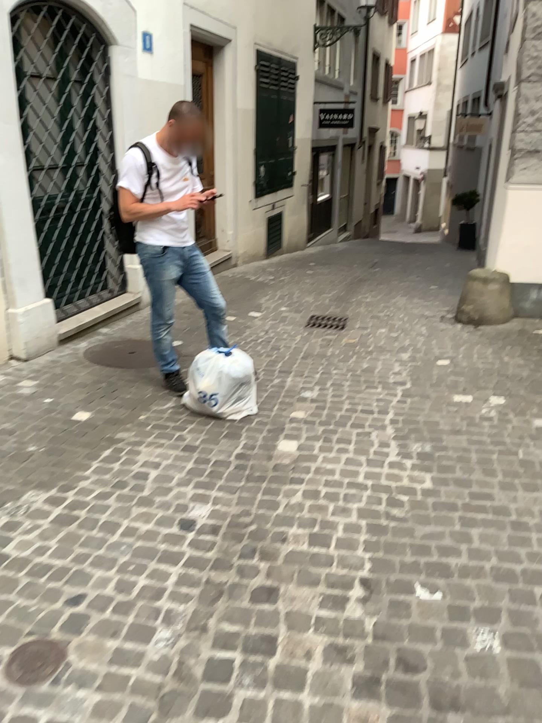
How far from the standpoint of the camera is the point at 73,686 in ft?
5.73

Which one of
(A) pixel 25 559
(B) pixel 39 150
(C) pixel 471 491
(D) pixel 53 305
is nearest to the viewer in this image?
(A) pixel 25 559

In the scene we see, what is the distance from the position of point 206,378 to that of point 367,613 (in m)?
1.71

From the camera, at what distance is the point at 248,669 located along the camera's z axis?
1803 millimetres

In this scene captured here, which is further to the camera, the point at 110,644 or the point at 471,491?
the point at 471,491

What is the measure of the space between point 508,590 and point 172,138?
2.74m

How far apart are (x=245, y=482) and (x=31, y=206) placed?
2.71 metres

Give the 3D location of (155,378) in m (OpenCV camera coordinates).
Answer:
(-0.79, 0.13, 4.08)

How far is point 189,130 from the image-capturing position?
3340 mm

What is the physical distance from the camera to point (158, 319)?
12.1ft

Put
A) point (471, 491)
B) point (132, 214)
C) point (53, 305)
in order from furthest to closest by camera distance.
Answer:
1. point (53, 305)
2. point (132, 214)
3. point (471, 491)

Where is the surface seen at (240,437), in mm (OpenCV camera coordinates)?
(-175, 426, 3289)

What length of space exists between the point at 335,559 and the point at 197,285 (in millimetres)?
2018

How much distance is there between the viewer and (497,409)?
3.58m

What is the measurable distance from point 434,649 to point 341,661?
0.29 meters

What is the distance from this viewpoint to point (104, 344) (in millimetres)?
4672

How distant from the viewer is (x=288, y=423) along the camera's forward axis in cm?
346

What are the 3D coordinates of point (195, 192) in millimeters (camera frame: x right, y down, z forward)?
(-439, -948, 3426)

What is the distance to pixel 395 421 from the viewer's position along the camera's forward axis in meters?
3.47

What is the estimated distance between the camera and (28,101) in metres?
4.23

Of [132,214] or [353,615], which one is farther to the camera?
[132,214]

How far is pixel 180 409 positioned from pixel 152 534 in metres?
1.25

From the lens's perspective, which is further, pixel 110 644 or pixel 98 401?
pixel 98 401
